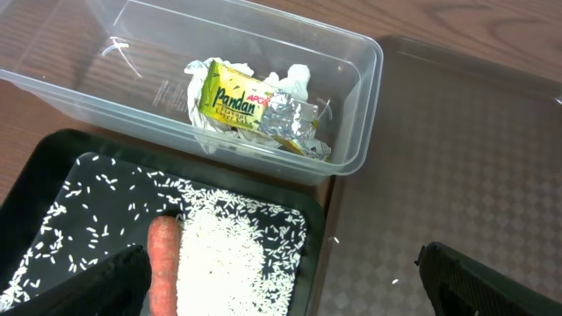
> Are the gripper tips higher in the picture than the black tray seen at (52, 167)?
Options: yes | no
no
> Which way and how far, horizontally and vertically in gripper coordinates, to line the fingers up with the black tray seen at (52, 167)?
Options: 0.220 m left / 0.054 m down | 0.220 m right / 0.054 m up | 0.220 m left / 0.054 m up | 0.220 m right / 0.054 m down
0.220 m left / 0.054 m down
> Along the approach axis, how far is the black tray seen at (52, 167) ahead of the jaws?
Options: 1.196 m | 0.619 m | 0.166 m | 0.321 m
0.166 m
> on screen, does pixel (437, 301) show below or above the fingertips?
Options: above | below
below
